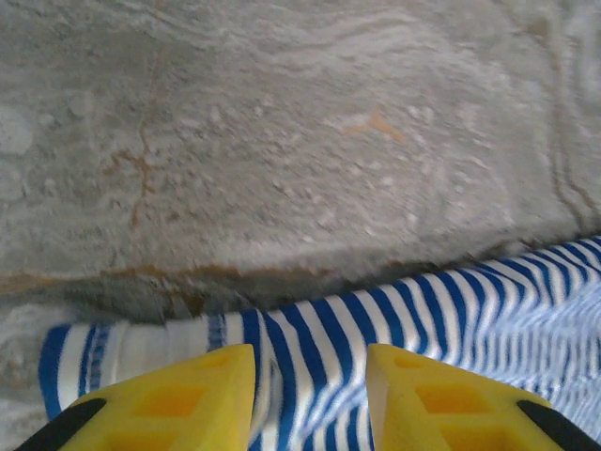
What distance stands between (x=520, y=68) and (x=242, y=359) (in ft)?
0.406

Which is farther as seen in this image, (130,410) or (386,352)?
(386,352)

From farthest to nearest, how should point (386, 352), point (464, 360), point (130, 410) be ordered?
1. point (464, 360)
2. point (386, 352)
3. point (130, 410)

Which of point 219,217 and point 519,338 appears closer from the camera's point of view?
point 219,217

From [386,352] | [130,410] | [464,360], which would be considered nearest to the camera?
[130,410]

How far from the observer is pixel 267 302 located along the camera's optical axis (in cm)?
12.0

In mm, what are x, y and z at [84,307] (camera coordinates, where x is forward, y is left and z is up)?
(99, 60, -22)

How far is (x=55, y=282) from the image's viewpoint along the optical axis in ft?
0.307

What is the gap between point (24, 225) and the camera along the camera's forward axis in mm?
86

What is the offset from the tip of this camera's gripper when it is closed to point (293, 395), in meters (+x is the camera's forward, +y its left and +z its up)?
(0.006, 0.004, -0.011)

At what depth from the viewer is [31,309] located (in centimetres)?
9.4

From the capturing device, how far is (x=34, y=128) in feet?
0.259

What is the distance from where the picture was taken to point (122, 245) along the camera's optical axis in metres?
0.096

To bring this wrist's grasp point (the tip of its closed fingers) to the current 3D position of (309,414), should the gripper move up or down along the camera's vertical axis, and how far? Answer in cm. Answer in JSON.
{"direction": "down", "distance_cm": 1.8}

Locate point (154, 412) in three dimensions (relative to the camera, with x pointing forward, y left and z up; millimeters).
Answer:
(66, 27, -34)

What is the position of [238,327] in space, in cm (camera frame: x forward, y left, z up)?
(10.5, 1.9, -2.9)

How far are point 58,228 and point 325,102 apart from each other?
0.075m

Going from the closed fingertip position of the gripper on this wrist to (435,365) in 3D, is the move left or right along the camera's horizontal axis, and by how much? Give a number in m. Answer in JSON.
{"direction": "right", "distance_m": 0.026}

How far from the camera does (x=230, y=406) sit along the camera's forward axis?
6.7cm

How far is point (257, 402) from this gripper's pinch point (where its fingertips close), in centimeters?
1.8

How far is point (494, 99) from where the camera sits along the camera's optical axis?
4.77 inches

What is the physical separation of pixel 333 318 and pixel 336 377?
0.67 inches

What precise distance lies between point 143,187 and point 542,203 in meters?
0.152

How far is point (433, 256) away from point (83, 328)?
11.7 centimetres

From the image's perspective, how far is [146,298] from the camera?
104mm

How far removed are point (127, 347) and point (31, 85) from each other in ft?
0.207
